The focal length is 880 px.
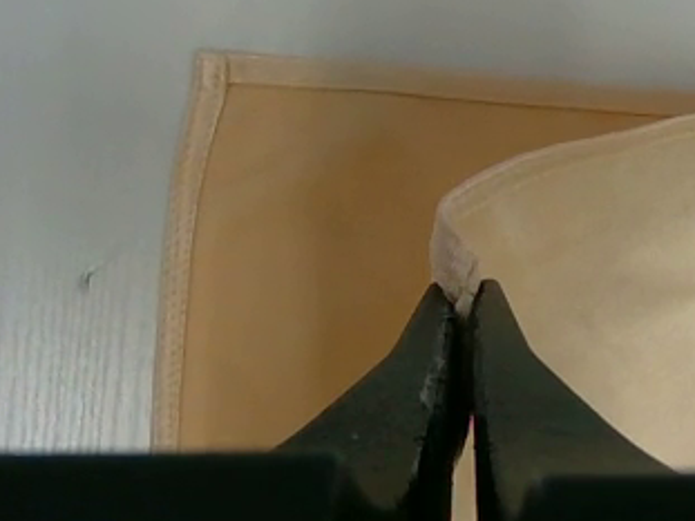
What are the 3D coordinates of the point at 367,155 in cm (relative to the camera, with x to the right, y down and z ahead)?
(0.6, -3.1, 25.6)

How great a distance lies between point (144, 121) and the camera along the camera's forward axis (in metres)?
0.248

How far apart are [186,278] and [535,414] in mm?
174

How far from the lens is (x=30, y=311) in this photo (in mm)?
247

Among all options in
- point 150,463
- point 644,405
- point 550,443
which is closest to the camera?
point 150,463

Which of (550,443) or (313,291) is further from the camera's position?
(313,291)

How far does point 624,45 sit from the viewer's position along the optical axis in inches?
10.41

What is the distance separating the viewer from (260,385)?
10.03 inches

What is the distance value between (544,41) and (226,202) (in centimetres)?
10.7

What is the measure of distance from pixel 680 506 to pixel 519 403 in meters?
0.060

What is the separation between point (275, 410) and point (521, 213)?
0.091 m

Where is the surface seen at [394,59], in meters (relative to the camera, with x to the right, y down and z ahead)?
(0.014, -0.059, 0.256)

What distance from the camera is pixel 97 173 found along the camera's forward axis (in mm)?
248

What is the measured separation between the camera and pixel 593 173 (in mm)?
262

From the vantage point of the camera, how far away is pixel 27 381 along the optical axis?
0.248 meters

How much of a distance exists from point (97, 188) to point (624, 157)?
6.06 inches

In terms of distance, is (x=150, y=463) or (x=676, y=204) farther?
(x=676, y=204)

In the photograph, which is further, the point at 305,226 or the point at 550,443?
the point at 305,226

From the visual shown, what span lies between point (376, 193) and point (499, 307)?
0.133m

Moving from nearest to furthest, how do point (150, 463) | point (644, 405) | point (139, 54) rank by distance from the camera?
point (150, 463), point (139, 54), point (644, 405)

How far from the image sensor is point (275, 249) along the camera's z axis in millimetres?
254

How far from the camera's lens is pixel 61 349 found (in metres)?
0.248

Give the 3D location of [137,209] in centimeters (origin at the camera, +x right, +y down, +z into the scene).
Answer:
(-5.7, -1.5, 24.9)
